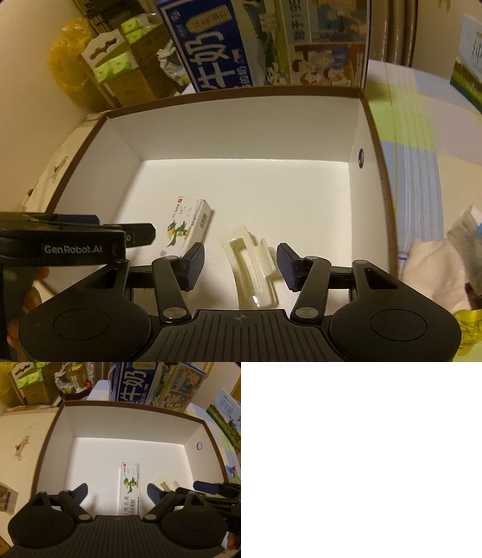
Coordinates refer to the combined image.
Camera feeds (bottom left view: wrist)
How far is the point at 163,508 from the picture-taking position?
0.221 ft

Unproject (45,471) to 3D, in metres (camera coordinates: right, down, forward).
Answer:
(-0.107, 0.020, 0.143)

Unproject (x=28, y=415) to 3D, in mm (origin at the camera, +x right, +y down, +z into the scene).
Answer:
(-789, -376, 699)

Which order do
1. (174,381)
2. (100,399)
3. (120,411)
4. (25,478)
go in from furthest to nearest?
1. (25,478)
2. (100,399)
3. (174,381)
4. (120,411)

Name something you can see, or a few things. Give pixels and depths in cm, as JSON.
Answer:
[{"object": "white-lined open box", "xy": [135, 425], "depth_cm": 25.3}, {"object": "cream plastic clip", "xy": [166, 484], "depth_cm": 22.7}, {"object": "ointment carton", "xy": [130, 487], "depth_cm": 21.6}]

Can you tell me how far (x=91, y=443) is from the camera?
0.28m

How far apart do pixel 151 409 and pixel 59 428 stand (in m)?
0.19

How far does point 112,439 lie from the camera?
29.7 centimetres

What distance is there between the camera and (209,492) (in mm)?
141

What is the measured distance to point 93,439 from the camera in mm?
290

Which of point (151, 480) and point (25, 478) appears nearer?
point (151, 480)

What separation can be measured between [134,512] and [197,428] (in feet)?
0.89

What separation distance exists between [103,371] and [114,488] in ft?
4.73

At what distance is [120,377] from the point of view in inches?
8.67

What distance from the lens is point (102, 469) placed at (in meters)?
0.26

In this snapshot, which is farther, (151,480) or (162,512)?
(151,480)

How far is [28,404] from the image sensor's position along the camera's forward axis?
0.74 meters

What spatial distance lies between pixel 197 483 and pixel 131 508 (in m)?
0.14
